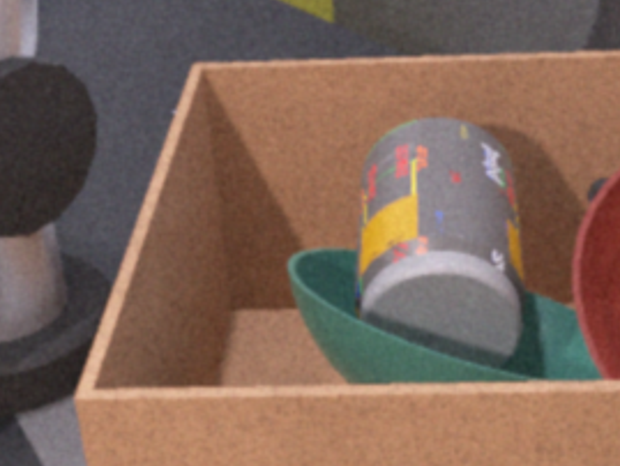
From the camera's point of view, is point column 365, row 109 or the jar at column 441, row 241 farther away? Point column 365, row 109 is the farther one.
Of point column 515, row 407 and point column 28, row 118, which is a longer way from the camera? Point column 28, row 118 is more distant.
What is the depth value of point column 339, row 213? That's 842 millimeters.
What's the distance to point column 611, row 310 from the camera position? Depth: 640 millimeters.
